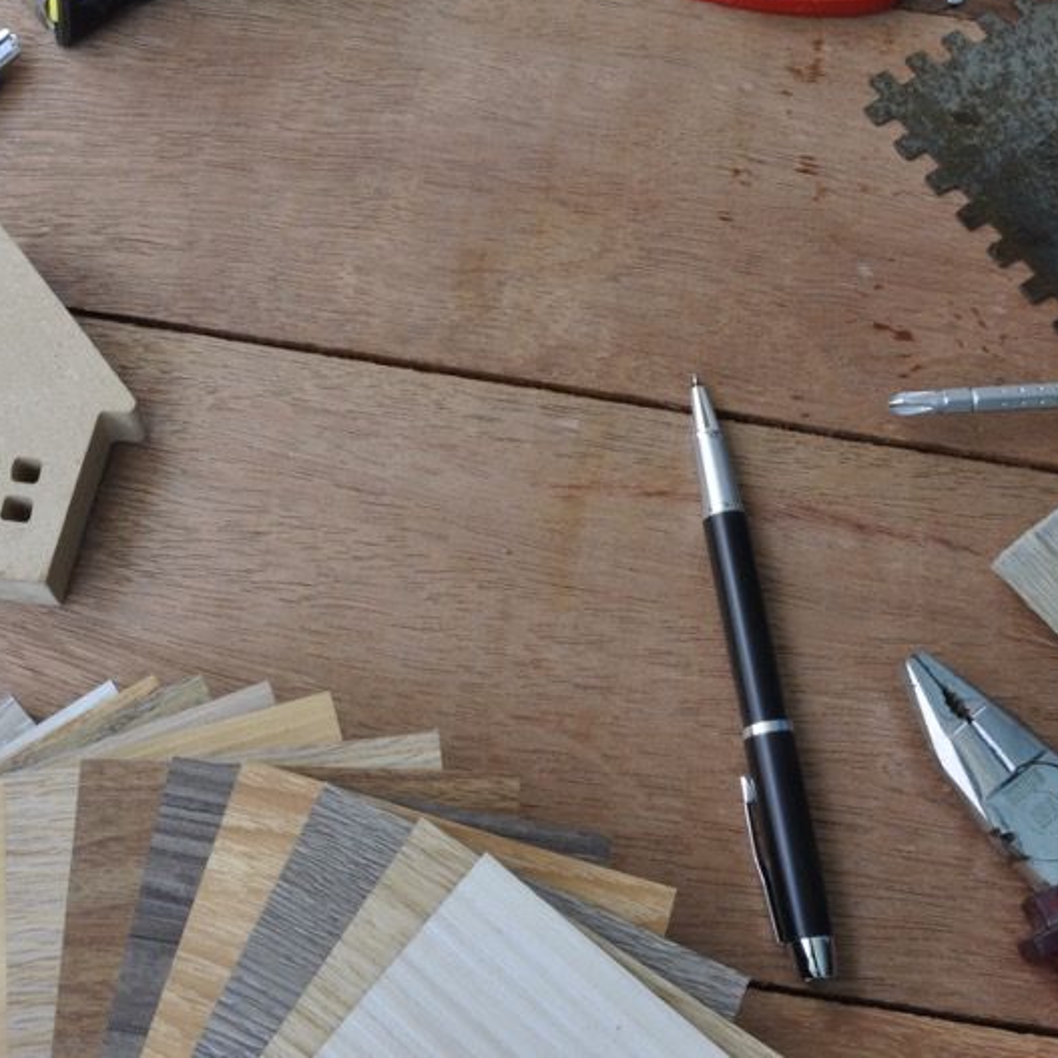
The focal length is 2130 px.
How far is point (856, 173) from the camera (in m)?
0.526
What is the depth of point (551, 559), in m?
0.500
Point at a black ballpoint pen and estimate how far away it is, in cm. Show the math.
Position in the image: (763, 715)
Opposite edges: (691, 378), (812, 974)
Apparent size = sqrt((812 - 691)^2 + (974 - 378)^2) = 608 px
Physical size ≈ 13.7 cm
Distance from the camera = focal length * physical size / apparent size = 2130 * 13.7 / 608 = 48.0 cm
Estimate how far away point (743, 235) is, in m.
0.522
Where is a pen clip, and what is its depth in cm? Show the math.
Position in the image: (761, 856)
Opposite edges: (743, 777), (779, 944)
Apparent size = sqrt((779 - 743)^2 + (944 - 777)^2) = 171 px
Physical size ≈ 3.8 cm
Distance from the camera = focal length * physical size / apparent size = 2130 * 3.8 / 171 = 47.3 cm
